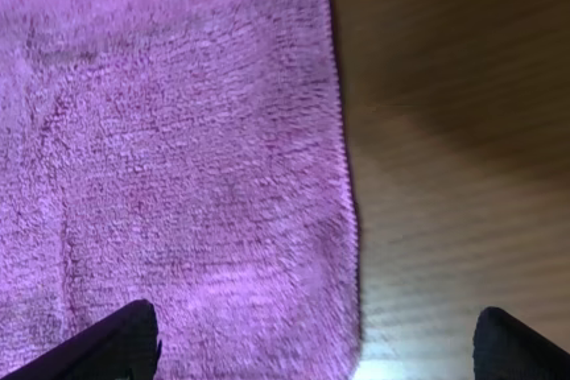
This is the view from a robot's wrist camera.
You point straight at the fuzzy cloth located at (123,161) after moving 8.2 cm to the left and 0.3 cm up.
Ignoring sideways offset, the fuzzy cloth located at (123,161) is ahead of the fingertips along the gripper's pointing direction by 9.8 cm.
